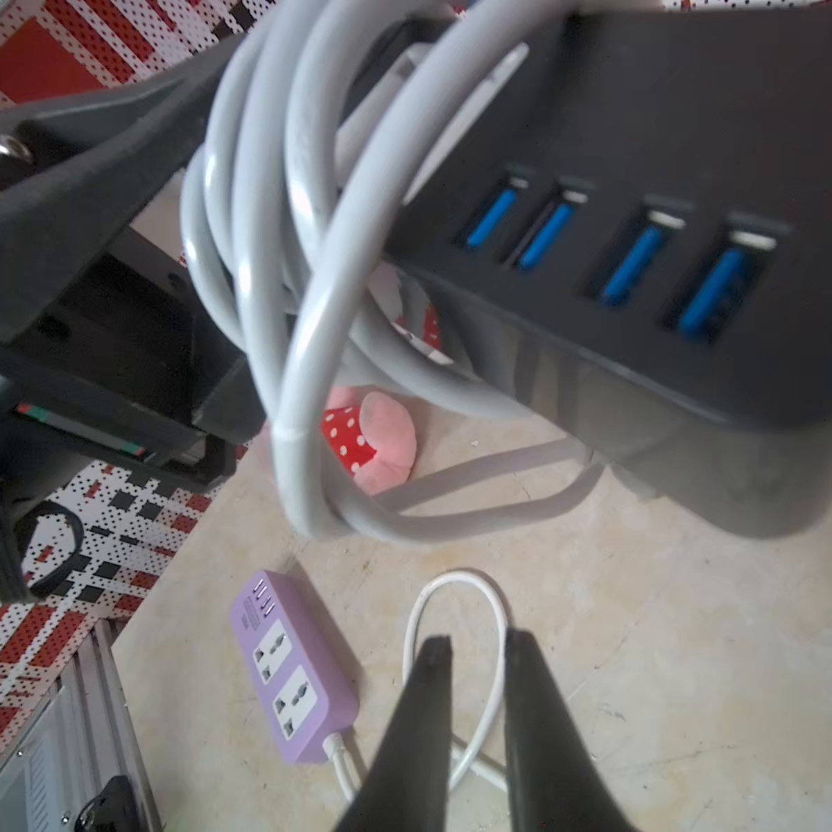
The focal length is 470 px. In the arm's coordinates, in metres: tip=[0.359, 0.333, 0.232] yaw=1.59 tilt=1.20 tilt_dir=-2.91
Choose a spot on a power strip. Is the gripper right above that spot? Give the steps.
Power strip: at (304, 688)
Going straight down, the gripper lands at: (678, 760)
Gap right in the picture ~ -0.247 m
Gap up in the picture ~ 0.045 m
Picture right, in the arm's axes = (cos(yaw), sin(yaw)) = (cos(1.59), sin(1.59)) = (-0.019, 1.000)
Picture up, in the arm's axes = (-sin(yaw), cos(yaw)) = (-1.000, -0.019)
Move = gap right * picture right + gap up * picture up = -0.247 * (-0.019, 1.000) + 0.045 * (-1.000, -0.019) = (-0.040, -0.248) m
Target = tip + move = (0.359, 0.333) + (-0.040, -0.248) = (0.319, 0.085) m
Length of the move = sqrt((-0.040)**2 + (-0.248)**2) = 0.251 m
Lined up (within 0.02 m)? 0.251 >= 0.02, so no
